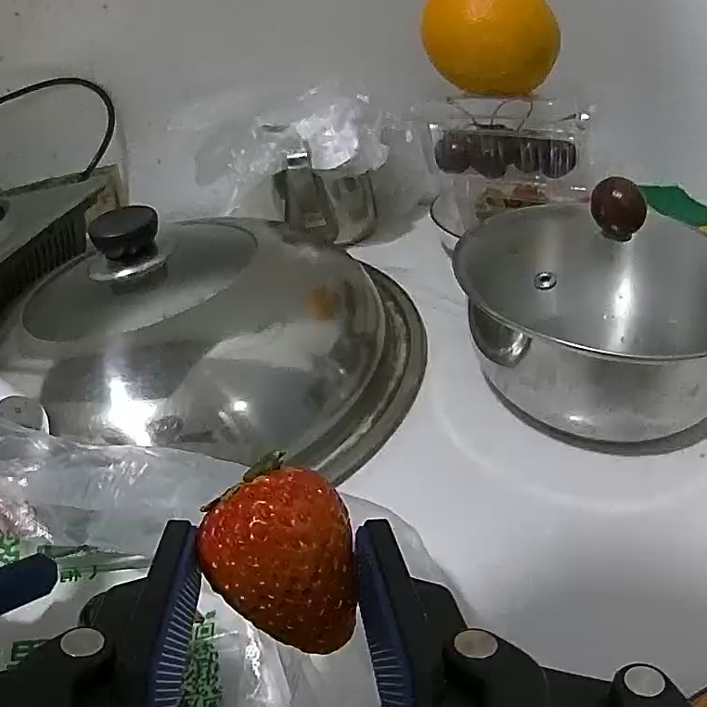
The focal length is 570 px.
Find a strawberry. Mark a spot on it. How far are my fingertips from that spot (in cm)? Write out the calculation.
Where the fingertips would meet: pixel (280, 542), depth ~ 12.9 cm
Strawberry: pixel (276, 538), depth ~ 10.8 cm
Ahead = object depth - fingertip depth = 10.8 - 12.9 = -2.1 cm
Right of the fingertips ~ -0.1 cm
Down from the fingertips ~ -0.7 cm
Straight-line distance = sqrt(ahead**2 + right**2 + down**2) = sqrt((-2.1)**2 + (-0.1)**2 + (-0.7)**2) = 2.2 cm
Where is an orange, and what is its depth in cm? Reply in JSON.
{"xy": [493, 40], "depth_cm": 28.3}
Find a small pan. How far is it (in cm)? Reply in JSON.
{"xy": [610, 325], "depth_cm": 26.3}
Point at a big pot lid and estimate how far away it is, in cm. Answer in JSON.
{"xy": [219, 337], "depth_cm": 28.7}
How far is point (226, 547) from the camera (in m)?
0.110
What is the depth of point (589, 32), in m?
0.367
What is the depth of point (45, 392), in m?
0.283
